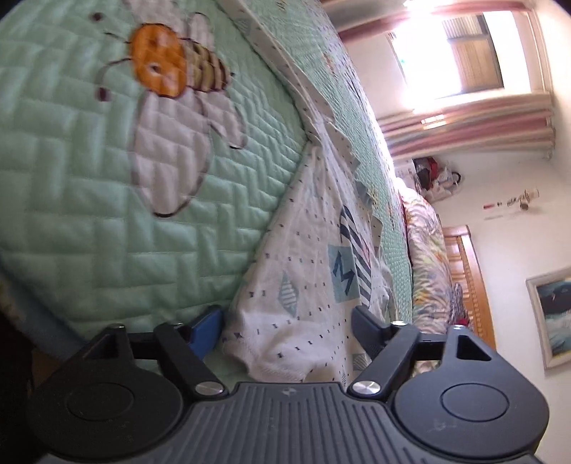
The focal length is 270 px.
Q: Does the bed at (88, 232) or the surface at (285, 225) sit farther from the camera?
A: the surface at (285, 225)
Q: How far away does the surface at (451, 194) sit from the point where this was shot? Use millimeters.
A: 2435 mm
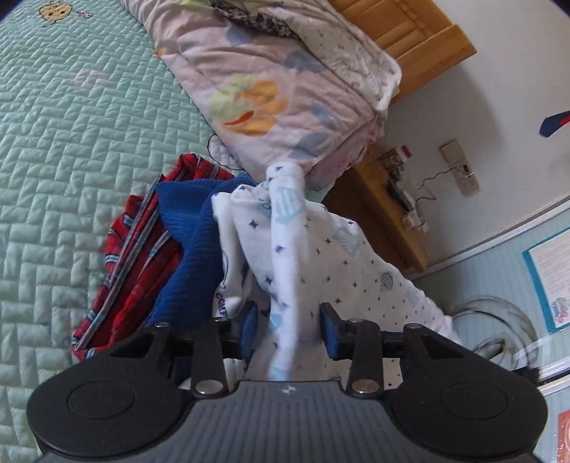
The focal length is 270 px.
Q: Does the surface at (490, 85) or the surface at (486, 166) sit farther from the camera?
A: the surface at (486, 166)
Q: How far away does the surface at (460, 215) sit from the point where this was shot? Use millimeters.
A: 1250 mm
